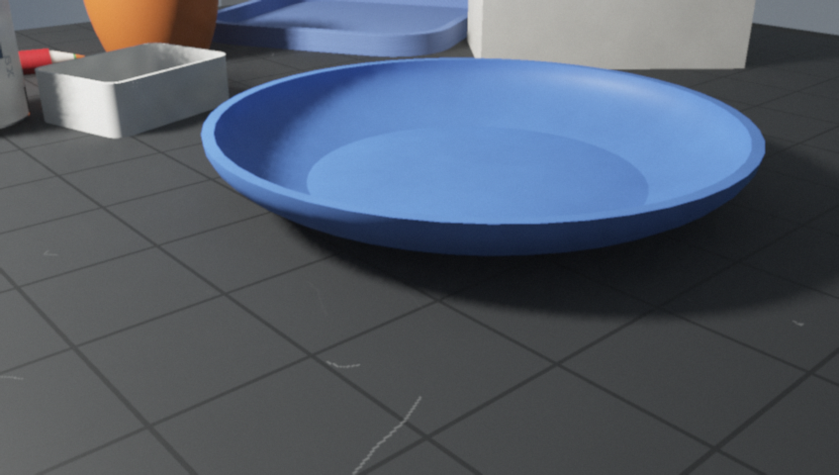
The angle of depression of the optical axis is 25 deg.
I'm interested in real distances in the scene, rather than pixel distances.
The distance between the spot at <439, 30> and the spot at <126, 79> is 9 in.
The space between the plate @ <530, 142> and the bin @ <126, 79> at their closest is 3 in.
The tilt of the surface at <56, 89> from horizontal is 90 deg.
